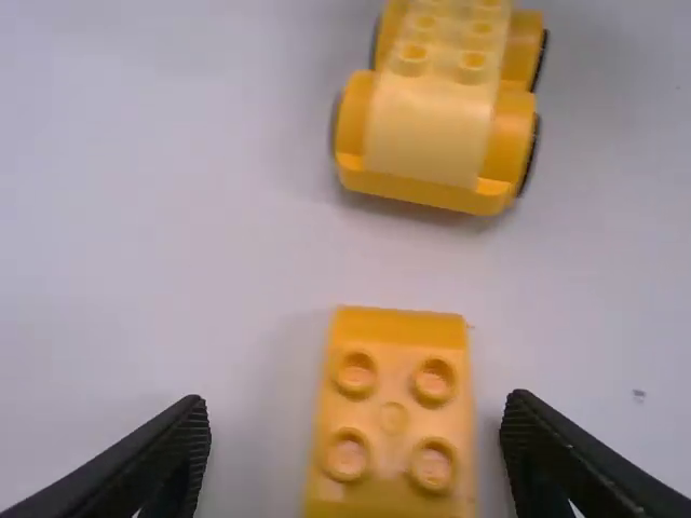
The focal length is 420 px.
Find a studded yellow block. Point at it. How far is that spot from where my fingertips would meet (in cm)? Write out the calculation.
Where the fingertips would meet: pixel (356, 416), depth ~ 9.5 cm
Studded yellow block: pixel (392, 455), depth ~ 8.2 cm
Forward = object depth - fingertip depth = 8.2 - 9.5 = -1.3 cm
Right of the fingertips ~ 0.7 cm
Down from the fingertips ~ 0.3 cm
Straight-line distance = sqrt(forward**2 + right**2 + down**2) = sqrt((-1.3)**2 + 0.7**2 + 0.3**2) = 1.5 cm
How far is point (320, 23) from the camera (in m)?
0.208
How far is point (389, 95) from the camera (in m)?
0.115
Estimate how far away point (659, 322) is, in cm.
11.7
